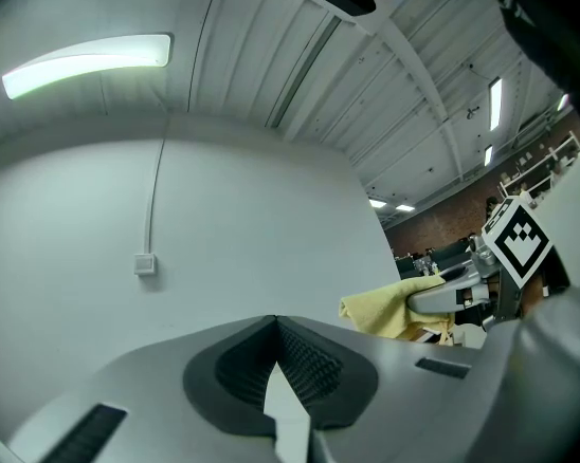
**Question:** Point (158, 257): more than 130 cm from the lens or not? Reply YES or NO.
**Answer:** NO.

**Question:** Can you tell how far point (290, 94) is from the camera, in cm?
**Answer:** 107.7 cm.

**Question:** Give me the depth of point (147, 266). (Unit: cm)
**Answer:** 48.7 cm.

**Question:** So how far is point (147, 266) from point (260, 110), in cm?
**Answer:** 136.6 cm.

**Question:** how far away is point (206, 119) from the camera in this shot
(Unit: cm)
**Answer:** 98.2 cm.

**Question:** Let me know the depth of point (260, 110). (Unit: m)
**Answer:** 1.142 m.

